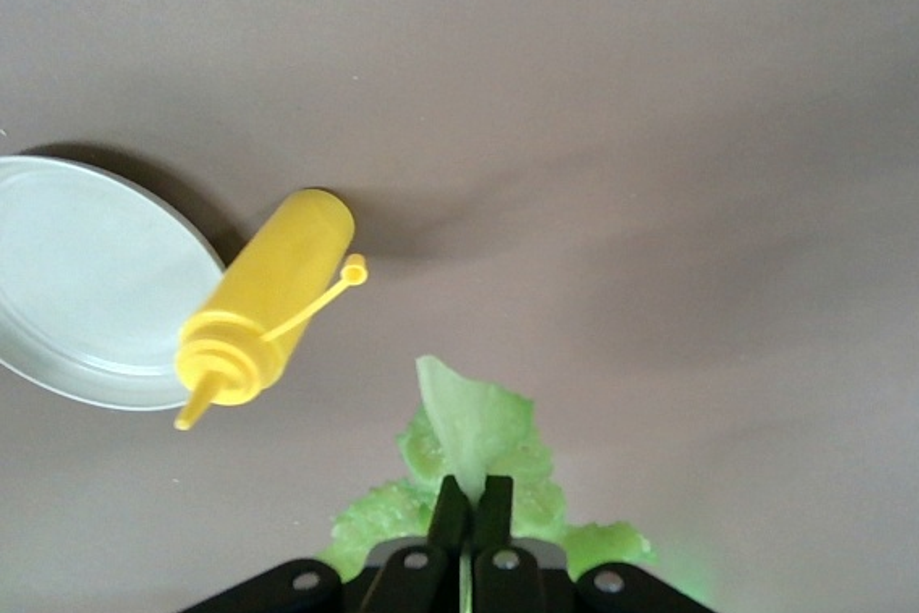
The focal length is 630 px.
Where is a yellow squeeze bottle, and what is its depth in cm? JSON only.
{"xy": [238, 340], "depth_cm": 26.8}
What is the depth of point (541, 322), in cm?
43.2
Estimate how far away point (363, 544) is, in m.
0.18
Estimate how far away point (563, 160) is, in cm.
36.7
